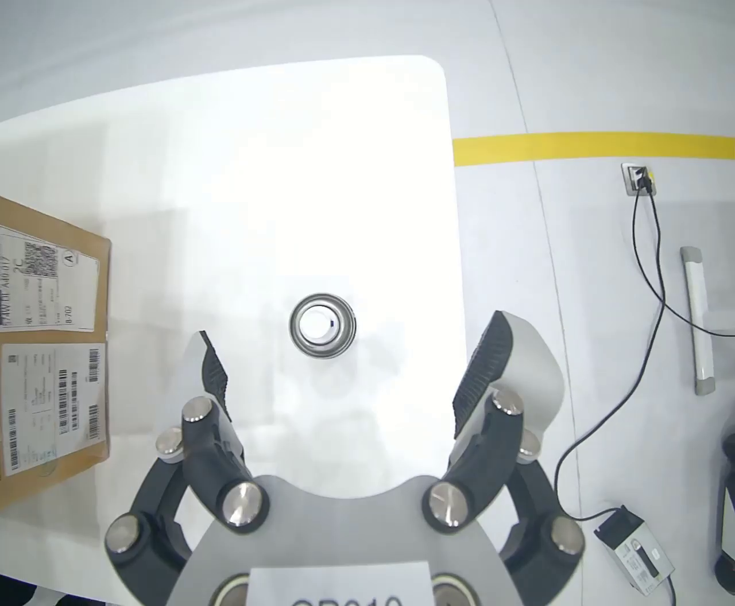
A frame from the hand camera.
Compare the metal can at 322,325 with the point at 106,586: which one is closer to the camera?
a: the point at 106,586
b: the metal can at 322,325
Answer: b: the metal can at 322,325
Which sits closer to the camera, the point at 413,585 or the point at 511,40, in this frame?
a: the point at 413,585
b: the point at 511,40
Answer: a: the point at 413,585
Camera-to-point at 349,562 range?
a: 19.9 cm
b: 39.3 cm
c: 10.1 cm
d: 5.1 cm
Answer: d: 5.1 cm
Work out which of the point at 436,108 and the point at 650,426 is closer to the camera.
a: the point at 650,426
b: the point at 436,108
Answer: b: the point at 436,108
